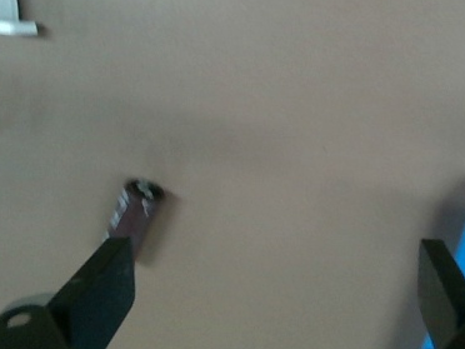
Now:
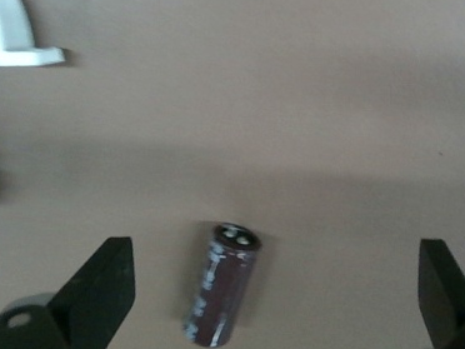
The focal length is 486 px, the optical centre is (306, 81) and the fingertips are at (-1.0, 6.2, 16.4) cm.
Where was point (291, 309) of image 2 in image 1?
[187, 259]
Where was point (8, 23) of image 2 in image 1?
out of view
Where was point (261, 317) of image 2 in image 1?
[159, 259]
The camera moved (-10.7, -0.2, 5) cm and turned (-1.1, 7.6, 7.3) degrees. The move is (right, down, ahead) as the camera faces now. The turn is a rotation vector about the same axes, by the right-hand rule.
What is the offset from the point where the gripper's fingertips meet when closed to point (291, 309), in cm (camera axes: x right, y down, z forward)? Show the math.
Match in image 1: (187, 259)
Lens distortion: small
Corrected for the turn = (187, 259) rotated by (1.1, -7.6, -7.3) degrees = (142, 274)
Parallax in x = 142 − 291 = -149 px
Pixels from centre = 142 − 306 = -164 px
Depth = (focal length × move right − pixels from centre × move ahead) ÷ parallax = (486 × (-10.7) − (-164) × 5) ÷ (-149) = (-5200.2 − (-820)) ÷ (-149) = -4380.2 ÷ (-149) = 29.4 cm
Right of the camera = (x − centre x) × depth ÷ focal length = (291 − 306) × 29.4 ÷ 486 = -0.9 cm
Down from the camera = (y − centre y) × depth ÷ focal length = (309 − 81) × 29.4 ÷ 486 = 13.8 cm
From the fingertips = (right, down, depth) − fingertips = (-0.9, 13.8, 29.4) − (-1.0, 6.2, 16.4) = (0.1, 7.6, 13.0) cm
Is that point where the fingertips would close? no
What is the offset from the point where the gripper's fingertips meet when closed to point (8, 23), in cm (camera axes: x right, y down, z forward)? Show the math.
Match in image 1: out of view, so can't triangulate
Estimated depth ≈ 25.6 cm
Right of the camera ≈ -15.9 cm
Down from the camera ≈ -3.1 cm
From the fingertips = (right, down, depth) − fingertips = (-15.9, -3.1, 25.6) − (-1.0, 6.2, 16.4) = (-14.9, -9.3, 9.2) cm
Is that point where the fingertips would close? no
